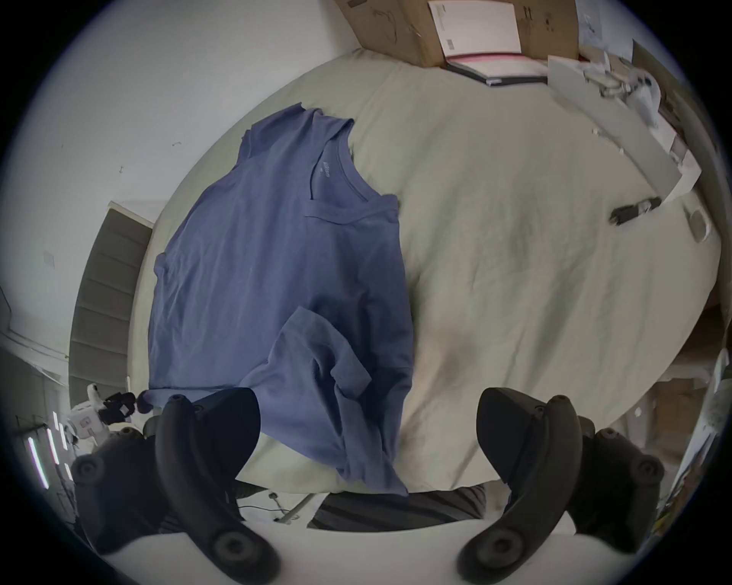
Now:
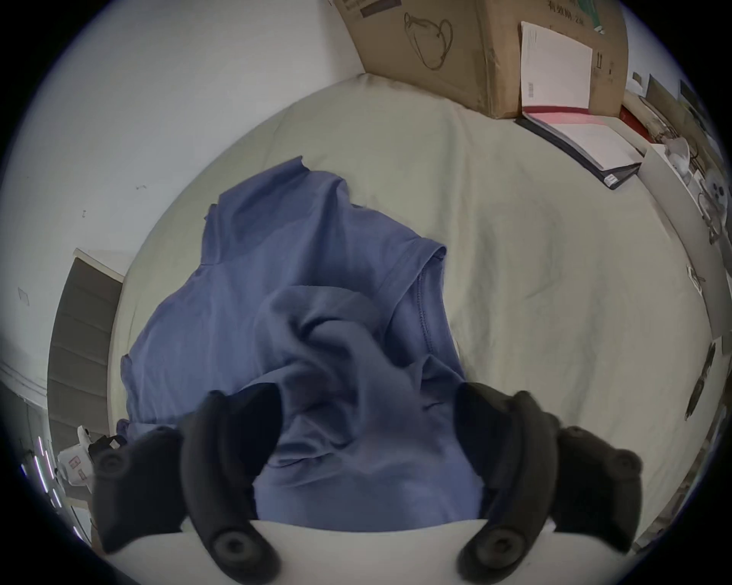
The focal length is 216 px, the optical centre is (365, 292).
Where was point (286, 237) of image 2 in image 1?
[289, 136]
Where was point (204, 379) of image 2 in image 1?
[229, 211]
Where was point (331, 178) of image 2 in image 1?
[315, 109]
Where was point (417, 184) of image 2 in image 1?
[356, 104]
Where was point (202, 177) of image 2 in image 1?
[231, 131]
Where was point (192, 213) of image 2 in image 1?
[226, 150]
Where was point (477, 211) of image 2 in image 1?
[380, 108]
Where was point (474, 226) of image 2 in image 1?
[375, 113]
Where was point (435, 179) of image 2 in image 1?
[366, 101]
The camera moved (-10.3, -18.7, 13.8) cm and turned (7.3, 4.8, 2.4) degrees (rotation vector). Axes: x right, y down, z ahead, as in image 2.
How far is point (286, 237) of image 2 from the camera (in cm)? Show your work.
Match in image 1: (289, 136)
Lens distortion: too large to triangulate
Depth ≈ 20.1 cm
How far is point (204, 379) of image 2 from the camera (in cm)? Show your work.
Match in image 1: (229, 211)
Lens distortion: too large to triangulate
Depth ≈ 17.8 cm
